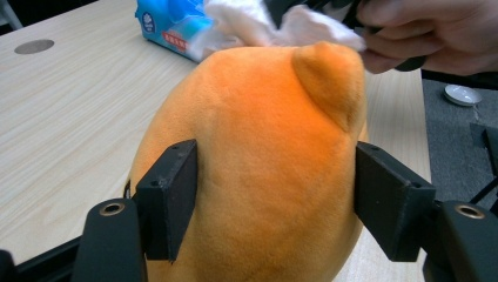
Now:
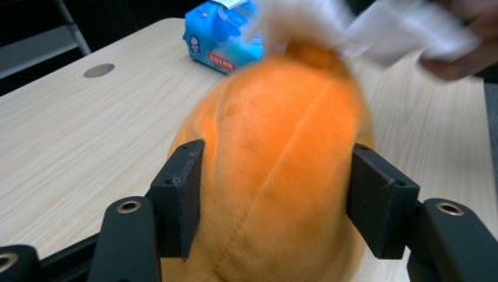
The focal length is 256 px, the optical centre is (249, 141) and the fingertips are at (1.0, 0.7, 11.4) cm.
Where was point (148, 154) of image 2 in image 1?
[97, 137]
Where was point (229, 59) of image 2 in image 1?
[186, 39]
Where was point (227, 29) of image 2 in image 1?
[183, 7]
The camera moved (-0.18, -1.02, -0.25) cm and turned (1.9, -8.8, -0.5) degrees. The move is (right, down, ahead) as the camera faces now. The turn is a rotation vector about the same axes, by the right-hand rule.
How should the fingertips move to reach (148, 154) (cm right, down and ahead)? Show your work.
In image 1: (97, 137)
Lens distortion: small, but the shift is too small to rely on once the turn is undone
Depth ≈ 25.9 cm
Right of the camera = (x - centre x) · depth / focal length = (148 - 249) · 25.9 / 256 = -10.2 cm
Down from the camera = (y - centre y) · depth / focal length = (154 - 141) · 25.9 / 256 = 1.3 cm
From the fingertips = (right, down, depth) - fingertips = (-10.2, 1.3, 25.9) - (1.0, 0.7, 11.4) = (-11.2, 0.6, 14.5) cm
Would closing now pinch that exact spot? no
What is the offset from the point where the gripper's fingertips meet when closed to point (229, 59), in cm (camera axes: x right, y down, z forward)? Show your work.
In image 1: (186, 39)
Lens distortion: small
Corrected for the turn = (186, 39) rotated by (-1.9, 8.8, 0.5) degrees = (228, 51)
Parallax in y = 51 - 59 = -8 px, too small to triangulate
Depth ≈ 32.5 cm
Right of the camera = (x - centre x) · depth / focal length = (229 - 249) · 32.5 / 256 = -2.5 cm
Down from the camera = (y - centre y) · depth / focal length = (59 - 141) · 32.5 / 256 = -10.4 cm
From the fingertips = (right, down, depth) - fingertips = (-2.5, -10.4, 32.5) - (1.0, 0.7, 11.4) = (-3.5, -11.1, 21.1) cm
Would closing now pinch that exact spot? no
